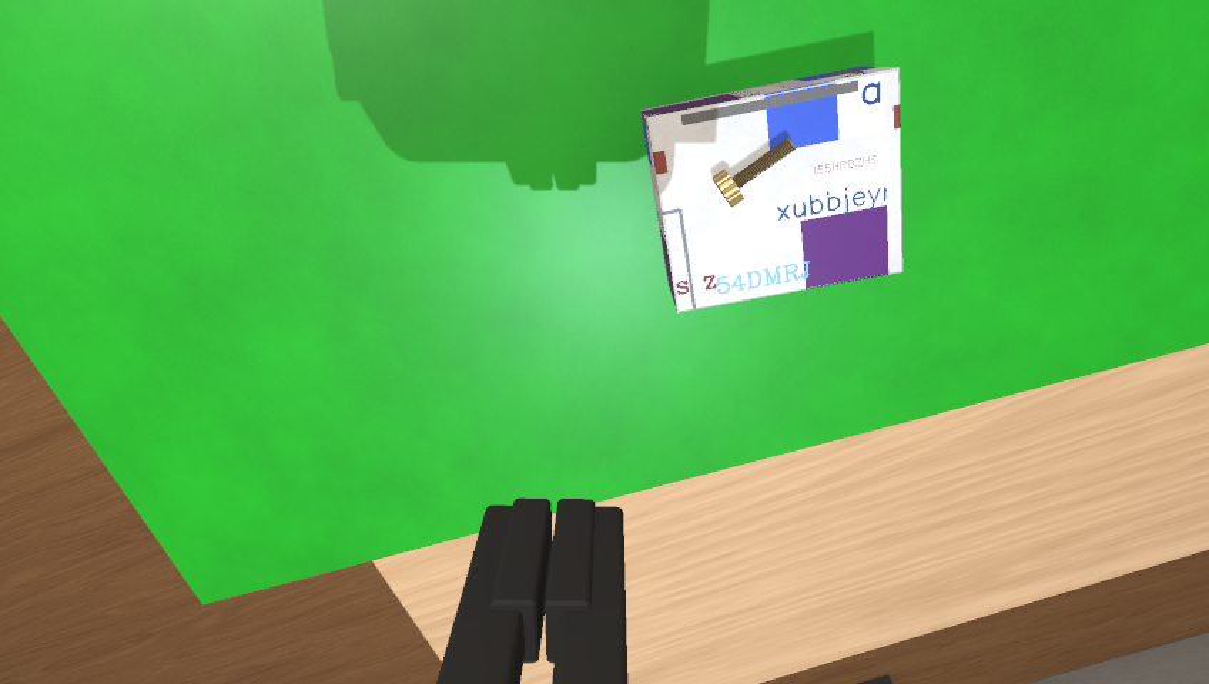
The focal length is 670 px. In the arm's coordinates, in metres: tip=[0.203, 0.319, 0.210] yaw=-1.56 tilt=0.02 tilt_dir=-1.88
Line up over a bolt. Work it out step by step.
Bolt: pixel (750, 173)
Going straight down, the gripper lands at: (576, 276)
Gap right in the picture ≈ 0.059 m
Gap up in the picture ≈ 0.048 m
Picture right, in the arm's axes = (cos(yaw), sin(yaw)) = (cos(-1.56), sin(-1.56)) = (0.011, -1.000)
Picture up, in the arm's axes = (-sin(yaw), cos(yaw)) = (1.000, 0.011)
Move = gap right × picture right + gap up × picture up = 0.059 × (0.011, -1.000) + 0.048 × (1.000, 0.011) = (0.049, -0.058) m
Target = tip + move = (0.203, 0.319) + (0.049, -0.058) = (0.252, 0.261) m
Length of the move = √(0.049² + (-0.058)²) = 0.076 m
Lined up before moving (within 0.02 m)? 0.076 ≥ 0.02, so no
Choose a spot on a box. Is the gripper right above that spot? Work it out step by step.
Box: pixel (791, 203)
Going straight down, the gripper lands at: (576, 276)
Gap right in the picture ≈ 0.075 m
Gap up in the picture ≈ 0.037 m
Picture right, in the arm's axes = (cos(yaw), sin(yaw)) = (cos(-1.56), sin(-1.56)) = (0.011, -1.000)
Picture up, in the arm's axes = (-sin(yaw), cos(yaw)) = (1.000, 0.011)
Move = gap right × picture right + gap up × picture up = 0.075 × (0.011, -1.000) + 0.037 × (1.000, 0.011) = (0.038, -0.075) m
Target = tip + move = (0.203, 0.319) + (0.038, -0.075) = (0.241, 0.244) m
Length of the move = √(0.038² + (-0.075)²) = 0.084 m
Lined up (within 0.02 m)? 0.084 ≥ 0.02, so no
